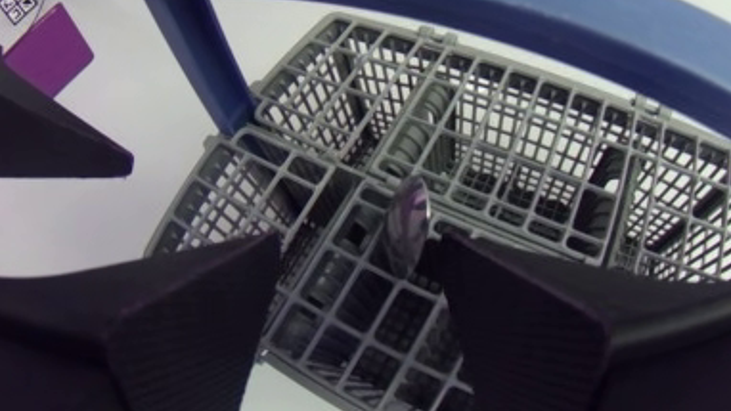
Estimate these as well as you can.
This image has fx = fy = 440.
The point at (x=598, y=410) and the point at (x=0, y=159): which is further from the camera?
point at (x=0, y=159)

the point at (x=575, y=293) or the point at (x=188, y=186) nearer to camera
point at (x=575, y=293)

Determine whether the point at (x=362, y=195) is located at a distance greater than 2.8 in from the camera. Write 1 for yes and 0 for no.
1

